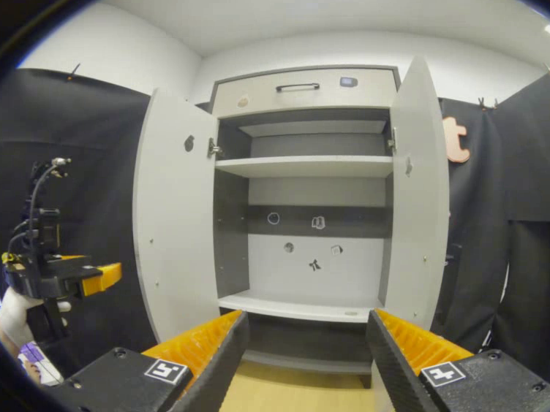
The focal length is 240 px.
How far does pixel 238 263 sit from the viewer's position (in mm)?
837

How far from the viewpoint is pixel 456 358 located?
0.057 metres

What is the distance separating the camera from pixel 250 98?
612mm

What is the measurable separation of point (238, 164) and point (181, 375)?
1.969ft

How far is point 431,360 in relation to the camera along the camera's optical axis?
6.3 centimetres

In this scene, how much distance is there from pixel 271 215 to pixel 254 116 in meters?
0.450

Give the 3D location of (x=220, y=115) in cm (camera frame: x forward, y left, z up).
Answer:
(63.0, 16.6, 30.3)

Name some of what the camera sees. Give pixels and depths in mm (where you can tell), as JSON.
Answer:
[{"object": "dark handle", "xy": [299, 86], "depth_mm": 576}, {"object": "shoe cabinet", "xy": [306, 167]}]

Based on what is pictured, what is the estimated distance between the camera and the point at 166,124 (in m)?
0.426

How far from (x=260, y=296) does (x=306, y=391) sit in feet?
1.454

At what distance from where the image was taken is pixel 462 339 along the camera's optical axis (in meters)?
0.780

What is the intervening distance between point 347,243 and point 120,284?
1117mm

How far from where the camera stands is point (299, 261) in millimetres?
897

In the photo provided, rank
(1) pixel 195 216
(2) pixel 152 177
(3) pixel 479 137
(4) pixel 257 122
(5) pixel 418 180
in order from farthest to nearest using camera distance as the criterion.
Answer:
(3) pixel 479 137, (4) pixel 257 122, (1) pixel 195 216, (2) pixel 152 177, (5) pixel 418 180

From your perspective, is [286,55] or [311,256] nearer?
[311,256]

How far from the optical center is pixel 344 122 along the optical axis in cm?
65.3

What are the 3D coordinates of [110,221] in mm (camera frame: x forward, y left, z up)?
(961, 830, -65)

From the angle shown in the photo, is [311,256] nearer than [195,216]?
No
